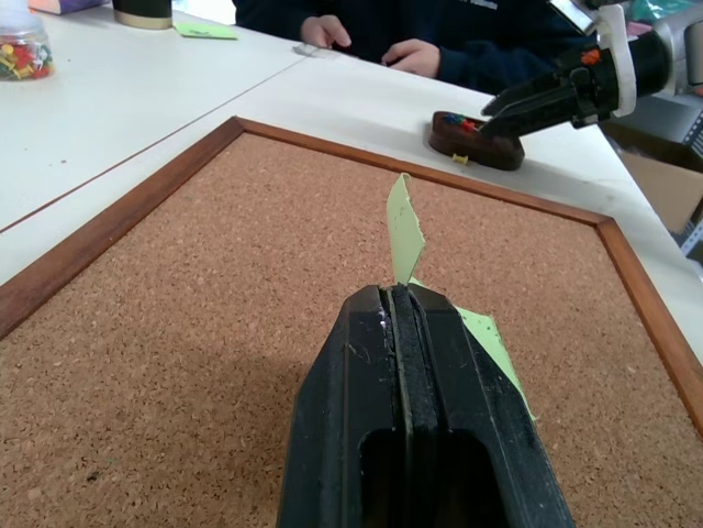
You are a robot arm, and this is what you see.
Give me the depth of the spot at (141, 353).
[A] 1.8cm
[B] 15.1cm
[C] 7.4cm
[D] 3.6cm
[B]
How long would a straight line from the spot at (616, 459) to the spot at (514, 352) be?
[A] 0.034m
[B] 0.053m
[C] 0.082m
[B]
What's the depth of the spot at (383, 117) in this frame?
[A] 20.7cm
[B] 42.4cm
[B]
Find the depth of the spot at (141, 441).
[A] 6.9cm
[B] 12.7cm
[B]
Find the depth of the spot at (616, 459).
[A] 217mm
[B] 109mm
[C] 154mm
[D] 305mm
[C]
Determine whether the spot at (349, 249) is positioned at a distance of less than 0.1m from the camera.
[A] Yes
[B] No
[B]
